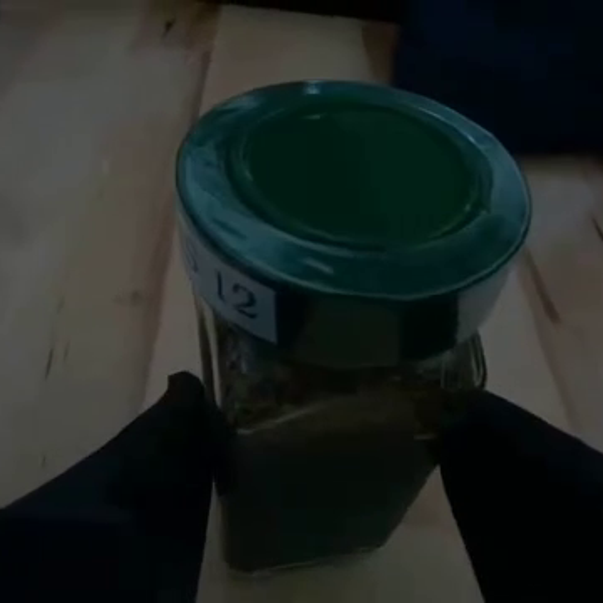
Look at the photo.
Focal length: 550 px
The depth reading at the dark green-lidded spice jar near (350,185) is 2.8 inches.
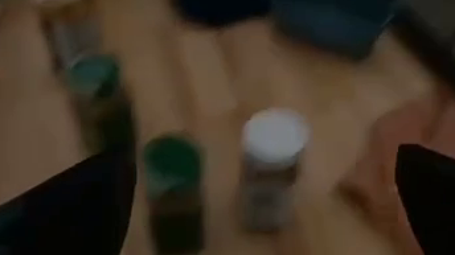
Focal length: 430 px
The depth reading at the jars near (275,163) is 11.8 inches.
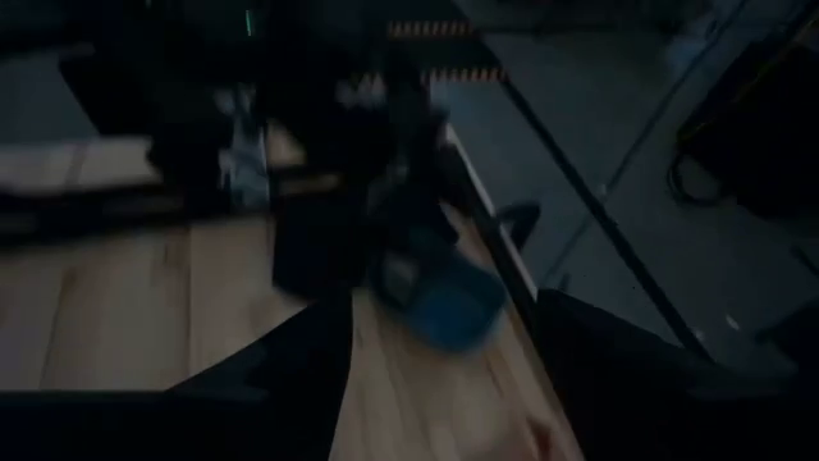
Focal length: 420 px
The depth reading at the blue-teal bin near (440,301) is 21.0 inches.
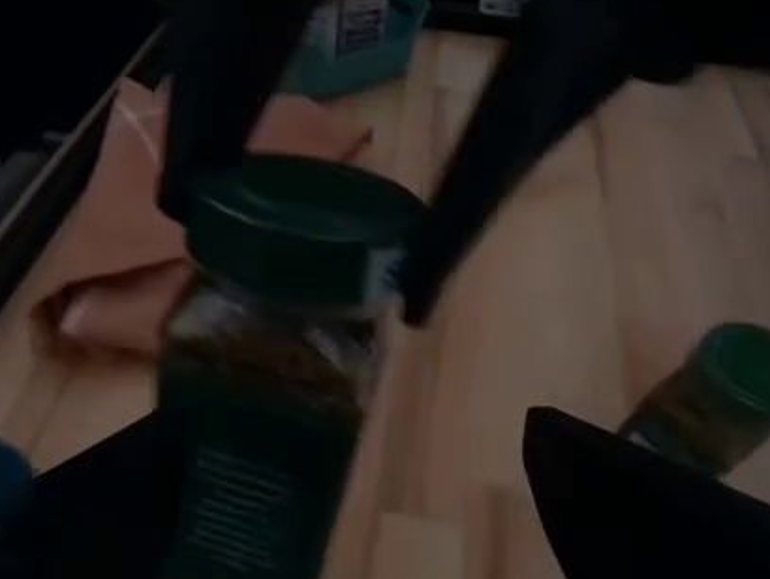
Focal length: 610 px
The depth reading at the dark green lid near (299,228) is 3.9 inches.
